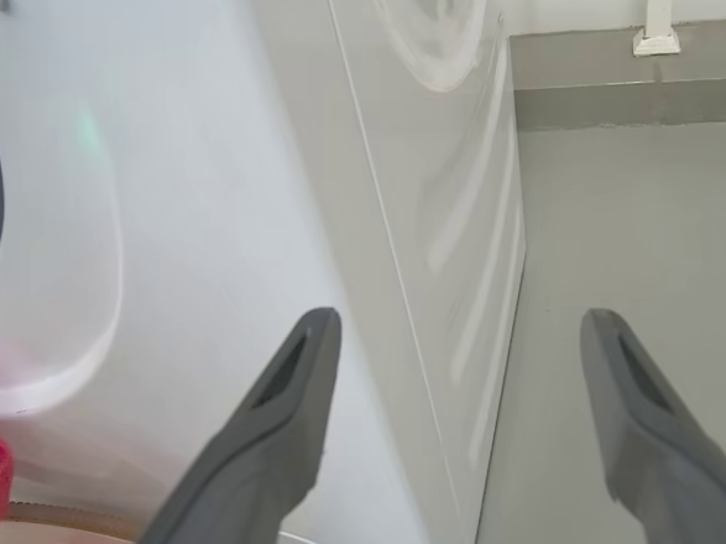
(1) Depth estimate for pixel (346, 244), please. Answer in millimetres. Tell me briefly.
Solution: Maybe 241 mm.
(2) In this picture, how far from the camera is pixel (71, 239)? Answer in millimetres. Tell me briefly.
Solution: Depth: 292 mm.
(3) Depth to pixel (518, 61), please. Answer in millimetres. Tell me briefly.
Solution: Somewhere near 1084 mm.
(4) Tell me how far it is between pixel (181, 187) and pixel (77, 422). Answer in millimetres. Tell me briefly.
Solution: About 206 mm apart.
